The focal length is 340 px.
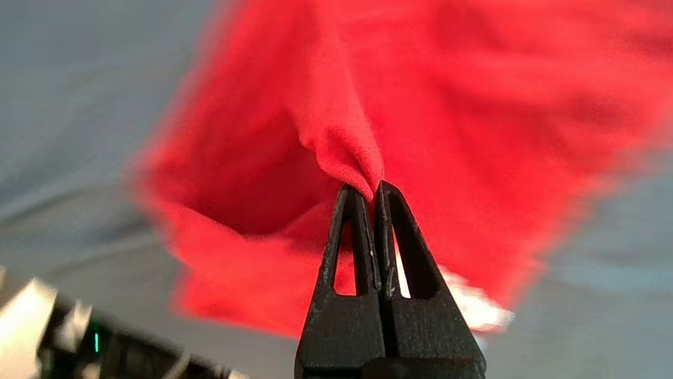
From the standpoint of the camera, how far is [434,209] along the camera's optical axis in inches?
6.99

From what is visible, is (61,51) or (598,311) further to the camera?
(598,311)

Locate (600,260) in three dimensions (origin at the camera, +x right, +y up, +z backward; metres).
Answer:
(0.178, -0.047, -0.227)

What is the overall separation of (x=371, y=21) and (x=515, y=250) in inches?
5.85

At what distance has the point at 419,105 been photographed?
0.535 feet

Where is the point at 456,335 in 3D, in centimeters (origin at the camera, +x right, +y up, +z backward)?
(2.6, -3.2, -7.4)

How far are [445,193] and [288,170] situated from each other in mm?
82

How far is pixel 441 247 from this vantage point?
18.6 cm

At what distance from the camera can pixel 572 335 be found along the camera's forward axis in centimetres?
24.9

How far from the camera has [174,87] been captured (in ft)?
0.51

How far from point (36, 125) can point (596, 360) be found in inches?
15.20

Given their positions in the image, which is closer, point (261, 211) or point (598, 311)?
point (261, 211)

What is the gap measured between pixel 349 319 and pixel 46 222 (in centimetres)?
16.8

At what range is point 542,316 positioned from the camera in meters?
0.24

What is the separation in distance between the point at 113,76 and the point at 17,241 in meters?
0.10

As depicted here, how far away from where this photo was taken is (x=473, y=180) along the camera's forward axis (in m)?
0.18

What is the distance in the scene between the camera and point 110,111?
0.512ft

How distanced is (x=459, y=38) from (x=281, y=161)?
102mm

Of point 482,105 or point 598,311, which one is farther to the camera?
point 598,311

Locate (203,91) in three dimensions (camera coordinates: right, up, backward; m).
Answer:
(-0.060, 0.044, -0.151)

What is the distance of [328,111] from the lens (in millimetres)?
129
